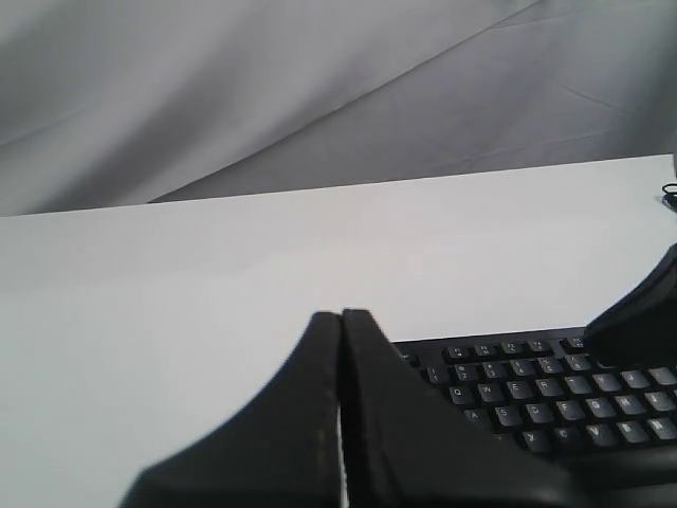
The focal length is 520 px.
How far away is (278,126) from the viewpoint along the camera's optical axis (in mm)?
882

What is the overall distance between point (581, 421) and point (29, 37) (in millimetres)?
801

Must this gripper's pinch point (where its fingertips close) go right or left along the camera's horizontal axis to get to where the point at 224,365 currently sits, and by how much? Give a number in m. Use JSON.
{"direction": "left", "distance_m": 0.087}

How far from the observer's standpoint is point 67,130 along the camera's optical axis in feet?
2.637

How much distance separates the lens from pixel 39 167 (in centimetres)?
81.9

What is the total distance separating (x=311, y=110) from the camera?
0.880 meters

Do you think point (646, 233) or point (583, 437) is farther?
point (646, 233)

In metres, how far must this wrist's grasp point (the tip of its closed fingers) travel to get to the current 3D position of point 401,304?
0.335

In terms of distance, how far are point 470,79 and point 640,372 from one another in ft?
2.199

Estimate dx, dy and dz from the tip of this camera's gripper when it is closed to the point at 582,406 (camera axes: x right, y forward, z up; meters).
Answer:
(0.150, 0.206, -0.077)

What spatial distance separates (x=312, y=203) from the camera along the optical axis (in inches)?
24.17

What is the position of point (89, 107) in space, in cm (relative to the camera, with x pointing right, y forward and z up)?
(-37.5, 79.7, 18.7)

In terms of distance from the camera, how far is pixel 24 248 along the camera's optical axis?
0.561 meters

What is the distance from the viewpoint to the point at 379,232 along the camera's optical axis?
1.809 ft

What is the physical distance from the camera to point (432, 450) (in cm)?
5.9

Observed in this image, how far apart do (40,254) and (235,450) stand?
571 millimetres

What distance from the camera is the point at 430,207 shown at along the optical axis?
0.588 metres

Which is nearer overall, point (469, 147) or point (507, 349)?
point (507, 349)

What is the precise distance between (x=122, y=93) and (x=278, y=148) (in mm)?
260

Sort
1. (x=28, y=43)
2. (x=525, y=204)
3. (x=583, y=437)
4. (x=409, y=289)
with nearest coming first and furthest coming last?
(x=583, y=437)
(x=409, y=289)
(x=525, y=204)
(x=28, y=43)

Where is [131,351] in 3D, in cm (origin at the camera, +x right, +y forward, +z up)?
(-16.2, 41.4, -9.6)

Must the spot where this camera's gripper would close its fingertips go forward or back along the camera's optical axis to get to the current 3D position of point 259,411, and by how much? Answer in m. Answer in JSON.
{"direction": "back", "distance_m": 0.046}

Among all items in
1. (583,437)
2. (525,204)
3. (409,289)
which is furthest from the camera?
(525,204)

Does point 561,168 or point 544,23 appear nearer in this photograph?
point 561,168

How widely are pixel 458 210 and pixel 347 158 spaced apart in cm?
39.8

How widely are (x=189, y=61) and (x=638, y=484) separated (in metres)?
0.751

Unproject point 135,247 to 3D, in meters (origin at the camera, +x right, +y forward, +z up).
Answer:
(-0.212, 0.552, -0.017)
